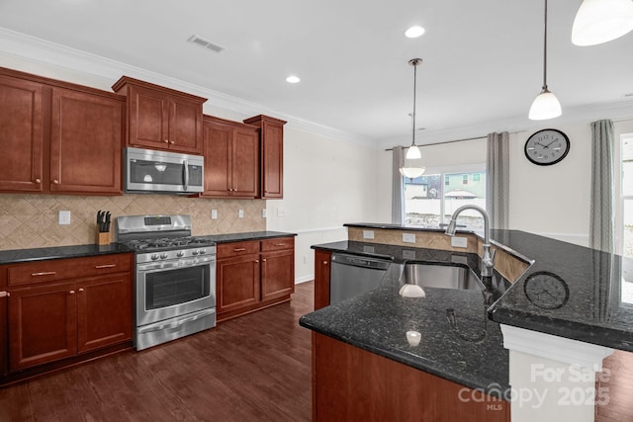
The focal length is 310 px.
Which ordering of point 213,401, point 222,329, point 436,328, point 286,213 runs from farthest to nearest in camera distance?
point 286,213, point 222,329, point 213,401, point 436,328

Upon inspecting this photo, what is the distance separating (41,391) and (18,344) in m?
0.40

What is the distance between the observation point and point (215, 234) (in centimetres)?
412

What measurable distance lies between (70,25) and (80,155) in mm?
1068

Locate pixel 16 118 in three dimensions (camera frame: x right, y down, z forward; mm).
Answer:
(-2424, -751, 2502)

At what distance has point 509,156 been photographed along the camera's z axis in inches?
207

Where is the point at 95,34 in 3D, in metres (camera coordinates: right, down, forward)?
(-1.91, -1.53, 2.67)

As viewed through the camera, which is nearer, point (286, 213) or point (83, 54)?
point (83, 54)

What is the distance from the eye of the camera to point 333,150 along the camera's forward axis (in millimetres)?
6051

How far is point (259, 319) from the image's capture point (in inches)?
143

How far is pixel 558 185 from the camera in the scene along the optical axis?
484cm

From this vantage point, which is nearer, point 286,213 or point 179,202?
point 179,202

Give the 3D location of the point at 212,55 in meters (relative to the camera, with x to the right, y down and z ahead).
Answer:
(-1.03, -1.53, 3.06)

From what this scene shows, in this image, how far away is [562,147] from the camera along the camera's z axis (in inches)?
189

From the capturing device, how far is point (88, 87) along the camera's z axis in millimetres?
2830

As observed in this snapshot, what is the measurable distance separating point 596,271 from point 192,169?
136 inches

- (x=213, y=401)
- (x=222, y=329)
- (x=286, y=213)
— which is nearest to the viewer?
(x=213, y=401)

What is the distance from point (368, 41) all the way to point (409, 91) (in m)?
1.42

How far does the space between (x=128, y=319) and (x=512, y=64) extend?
4.55 metres

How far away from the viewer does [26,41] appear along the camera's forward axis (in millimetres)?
2723

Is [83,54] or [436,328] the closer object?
[436,328]

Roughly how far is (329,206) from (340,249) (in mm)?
2976

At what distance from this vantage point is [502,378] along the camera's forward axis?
773 mm
